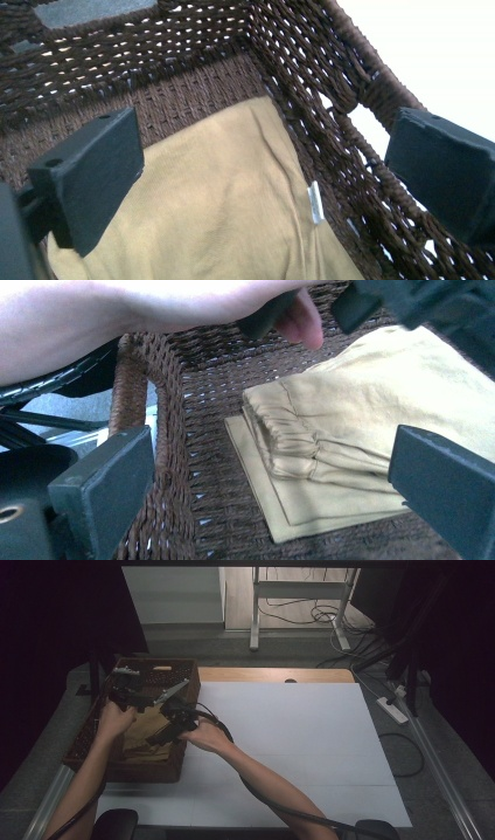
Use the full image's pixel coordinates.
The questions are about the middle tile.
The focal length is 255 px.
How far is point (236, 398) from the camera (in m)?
0.285
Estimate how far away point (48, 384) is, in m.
0.179
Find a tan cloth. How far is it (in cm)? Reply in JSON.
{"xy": [356, 425], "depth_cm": 22.8}
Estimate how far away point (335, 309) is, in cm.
11.6
